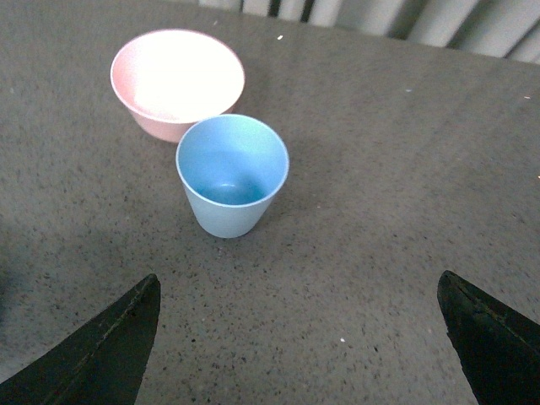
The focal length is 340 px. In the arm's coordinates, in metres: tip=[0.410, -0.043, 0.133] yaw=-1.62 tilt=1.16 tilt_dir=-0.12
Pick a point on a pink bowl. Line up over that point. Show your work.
Pink bowl: at (177, 80)
Where the gripper would land: (241, 379)
Offset right in the image ≈ -0.088 m
Offset up in the image ≈ 0.277 m
Image right, in the arm's axes = (cos(yaw), sin(yaw)) = (cos(-1.62), sin(-1.62)) = (-0.049, -0.999)
Image up, in the arm's axes = (-sin(yaw), cos(yaw)) = (0.999, -0.049)
Move = offset right * image right + offset up * image up = -0.088 * (-0.049, -0.999) + 0.277 * (0.999, -0.049) = (0.281, 0.074) m
Goal = tip + move = (0.410, -0.043) + (0.281, 0.074) = (0.691, 0.031) m
Length of the move = sqrt(0.281^2 + 0.074^2) = 0.291 m
Lined up before the move (within 0.02 m)? 0.291 >= 0.02, so no
